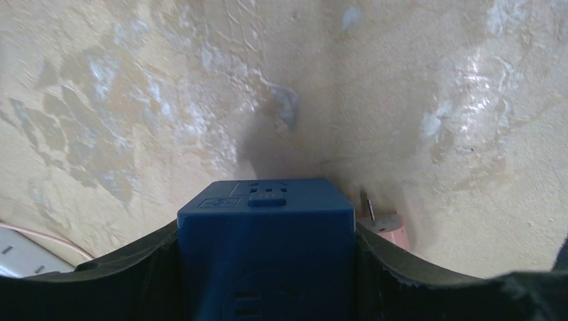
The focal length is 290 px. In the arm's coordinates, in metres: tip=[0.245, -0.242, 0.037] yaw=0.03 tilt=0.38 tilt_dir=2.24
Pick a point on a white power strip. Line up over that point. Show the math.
White power strip: pixel (26, 260)
Where the gripper would land: (283, 184)
Error right in the image ≈ -0.219 m
Error up in the image ≈ -0.101 m
Image right, in the arm's axes = (cos(yaw), sin(yaw)) = (cos(0.03), sin(0.03)) = (1.000, 0.030)
Image up, in the arm's axes = (-sin(yaw), cos(yaw)) = (-0.030, 1.000)
Move = error right × image right + error up × image up = -0.219 × (1.000, 0.030) + (-0.101) × (-0.030, 1.000) = (-0.216, -0.108) m
Goal = tip + move = (0.245, -0.242) + (-0.216, -0.108) = (0.029, -0.350) m
Length of the move = √((-0.216)² + (-0.108)²) = 0.241 m
Lined up to begin with (within 0.02 m)? 0.241 ≥ 0.02, so no
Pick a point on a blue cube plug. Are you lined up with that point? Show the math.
Blue cube plug: pixel (266, 230)
Where the gripper would land: (283, 184)
Error right in the image ≈ 0.011 m (measured parallel to the ground, though from here the point appears left of the landing spot)
Error up in the image ≈ 0.033 m (measured parallel to the ground, though from here the point appears below the landing spot)
Image right, in the arm's axes = (cos(yaw), sin(yaw)) = (cos(0.03), sin(0.03)) = (1.000, 0.030)
Image up, in the arm's axes = (-sin(yaw), cos(yaw)) = (-0.030, 1.000)
Move = error right × image right + error up × image up = 0.011 × (1.000, 0.030) + 0.033 × (-0.030, 1.000) = (0.010, 0.033) m
Goal = tip + move = (0.245, -0.242) + (0.010, 0.033) = (0.255, -0.209) m
Length of the move = √(0.010² + 0.033²) = 0.034 m
Lined up (within 0.02 m)? 0.034 ≥ 0.02, so no
